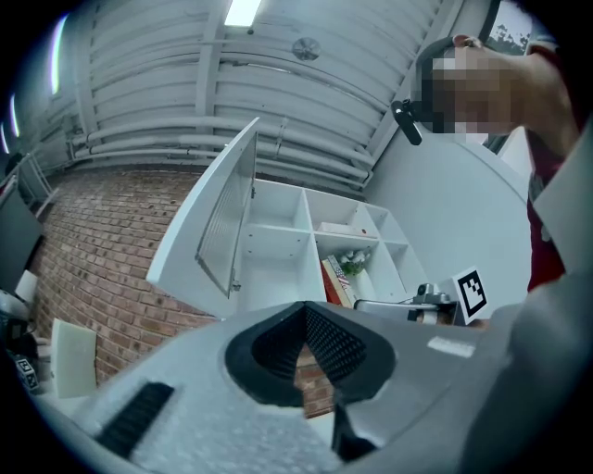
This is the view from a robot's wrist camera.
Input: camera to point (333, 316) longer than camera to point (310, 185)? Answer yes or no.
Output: no
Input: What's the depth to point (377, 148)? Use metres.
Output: 1.293
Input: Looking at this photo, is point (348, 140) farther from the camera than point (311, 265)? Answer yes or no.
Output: yes
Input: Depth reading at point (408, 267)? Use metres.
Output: 0.751
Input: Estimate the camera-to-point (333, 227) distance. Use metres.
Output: 0.640
